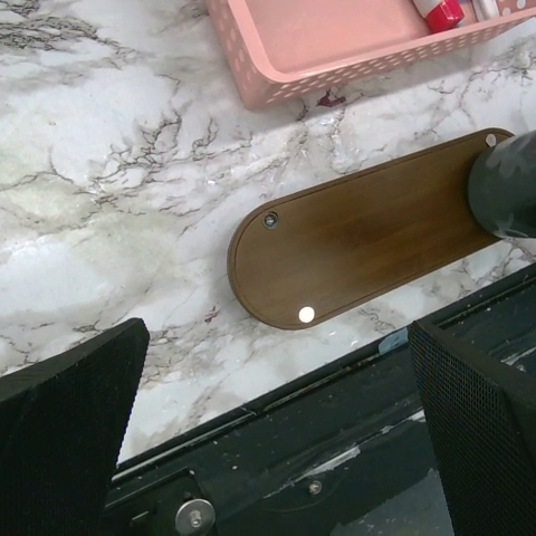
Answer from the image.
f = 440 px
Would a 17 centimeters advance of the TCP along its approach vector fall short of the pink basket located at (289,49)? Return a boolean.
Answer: True
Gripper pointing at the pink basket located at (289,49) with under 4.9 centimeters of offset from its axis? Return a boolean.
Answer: True
